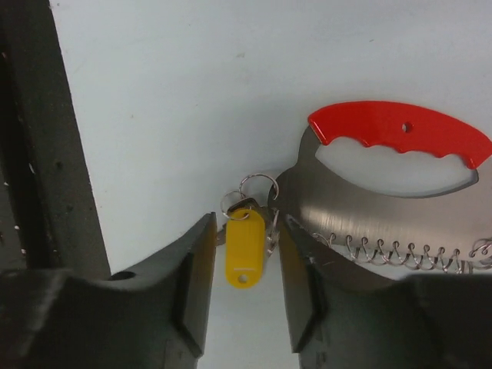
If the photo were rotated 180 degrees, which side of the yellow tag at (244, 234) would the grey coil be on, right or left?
Left
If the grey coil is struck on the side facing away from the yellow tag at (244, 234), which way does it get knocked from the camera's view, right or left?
Left
